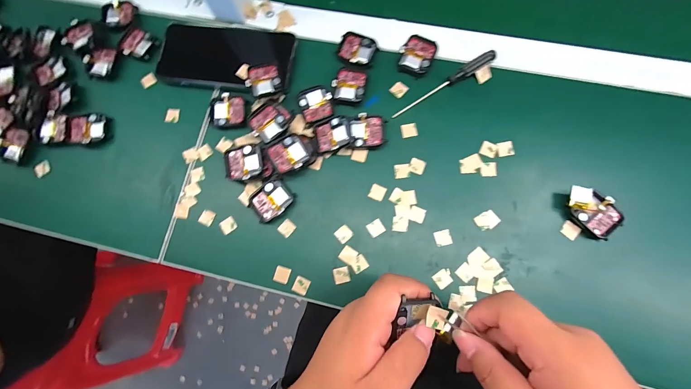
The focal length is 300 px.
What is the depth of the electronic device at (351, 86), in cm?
34.6
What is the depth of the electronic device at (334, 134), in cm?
33.5
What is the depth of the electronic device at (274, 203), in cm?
33.0
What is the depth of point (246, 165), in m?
0.33
